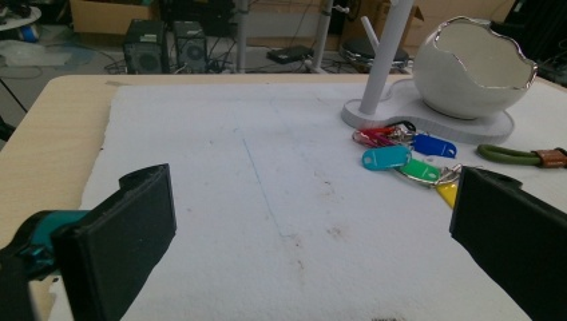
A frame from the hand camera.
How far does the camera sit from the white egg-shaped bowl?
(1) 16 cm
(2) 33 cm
(2)

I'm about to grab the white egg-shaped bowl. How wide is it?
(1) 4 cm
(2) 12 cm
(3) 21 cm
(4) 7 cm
(2)

